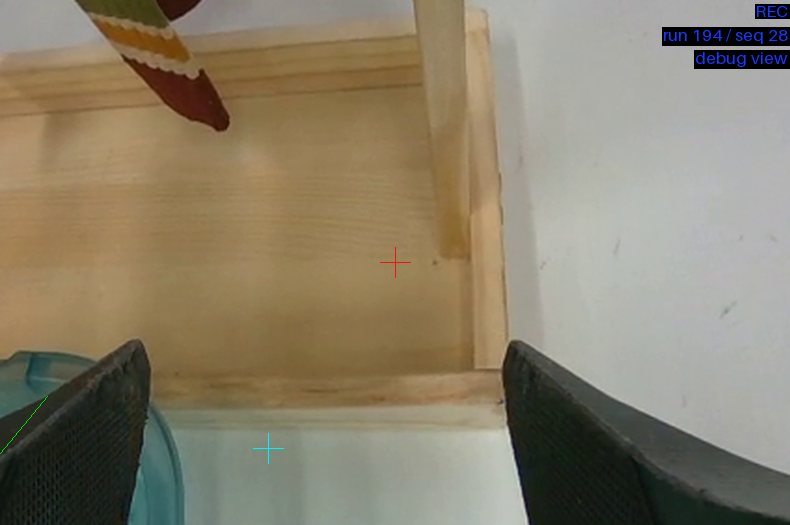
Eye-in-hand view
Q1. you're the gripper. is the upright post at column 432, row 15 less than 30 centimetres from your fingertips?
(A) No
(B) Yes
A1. (B) Yes

